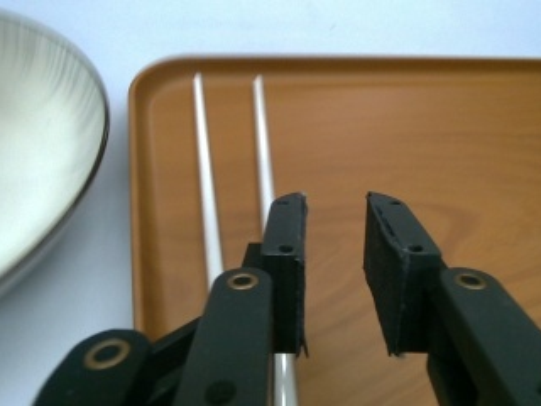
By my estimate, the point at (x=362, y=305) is 14 cm from the camera.
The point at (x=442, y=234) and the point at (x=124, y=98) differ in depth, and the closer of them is the point at (x=442, y=234).
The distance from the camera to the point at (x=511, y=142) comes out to 22 cm.
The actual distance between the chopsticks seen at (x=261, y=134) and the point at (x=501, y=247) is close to 13 cm.
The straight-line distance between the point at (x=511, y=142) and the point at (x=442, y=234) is 10 cm.
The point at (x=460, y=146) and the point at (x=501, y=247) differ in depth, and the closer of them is the point at (x=501, y=247).
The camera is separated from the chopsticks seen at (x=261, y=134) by 19 cm.
